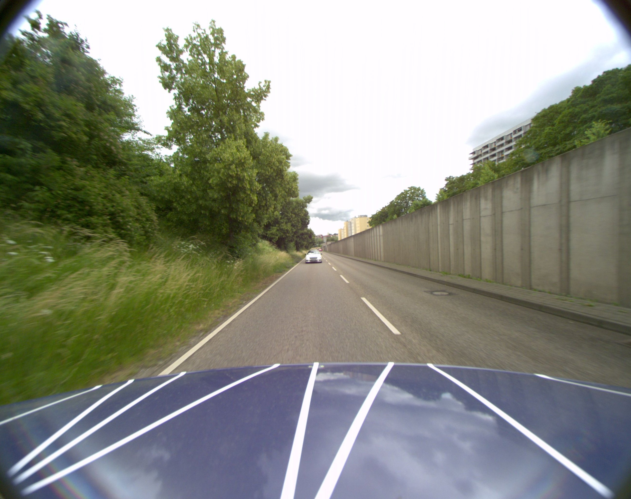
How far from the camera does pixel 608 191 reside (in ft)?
14.2

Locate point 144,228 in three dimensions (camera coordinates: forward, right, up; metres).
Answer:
(7.19, -5.59, 0.74)

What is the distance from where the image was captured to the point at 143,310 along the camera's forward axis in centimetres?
423

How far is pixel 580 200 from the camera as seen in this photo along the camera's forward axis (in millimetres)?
4803

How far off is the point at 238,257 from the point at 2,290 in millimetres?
8680

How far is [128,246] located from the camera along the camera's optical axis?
21.1 feet

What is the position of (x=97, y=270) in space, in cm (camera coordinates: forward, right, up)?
(464, -459, -39)

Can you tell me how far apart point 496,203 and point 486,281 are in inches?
103

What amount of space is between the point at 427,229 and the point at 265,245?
16825mm

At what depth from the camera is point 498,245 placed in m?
7.04

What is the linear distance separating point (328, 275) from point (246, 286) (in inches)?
212

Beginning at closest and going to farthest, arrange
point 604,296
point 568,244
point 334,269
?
point 604,296 → point 568,244 → point 334,269

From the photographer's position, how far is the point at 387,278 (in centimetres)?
1130

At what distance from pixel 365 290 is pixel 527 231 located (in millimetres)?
5015

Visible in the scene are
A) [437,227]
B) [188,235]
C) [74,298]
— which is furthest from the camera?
[188,235]

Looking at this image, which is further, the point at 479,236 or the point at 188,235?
the point at 188,235

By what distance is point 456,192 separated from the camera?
160 feet

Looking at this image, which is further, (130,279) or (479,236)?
(479,236)

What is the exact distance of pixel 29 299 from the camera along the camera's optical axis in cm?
325

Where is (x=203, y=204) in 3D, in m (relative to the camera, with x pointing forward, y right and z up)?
(10.03, -5.14, 2.16)

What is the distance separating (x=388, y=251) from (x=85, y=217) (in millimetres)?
16939

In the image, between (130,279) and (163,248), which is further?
(163,248)

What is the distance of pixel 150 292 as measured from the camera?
4310 mm
